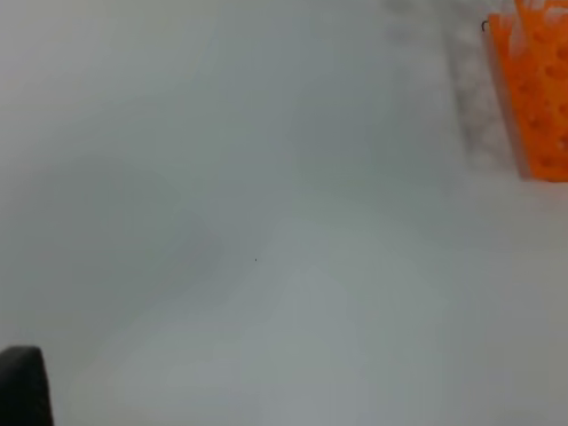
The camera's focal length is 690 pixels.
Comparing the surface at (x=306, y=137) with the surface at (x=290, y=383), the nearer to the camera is the surface at (x=290, y=383).
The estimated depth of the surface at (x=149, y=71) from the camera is 0.47 m.
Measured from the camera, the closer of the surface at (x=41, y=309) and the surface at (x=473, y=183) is the surface at (x=41, y=309).
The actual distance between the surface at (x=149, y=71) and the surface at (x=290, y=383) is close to 0.24 m.
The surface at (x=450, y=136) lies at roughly 0.45 m from the camera.
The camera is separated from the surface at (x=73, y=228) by 0.39 m.
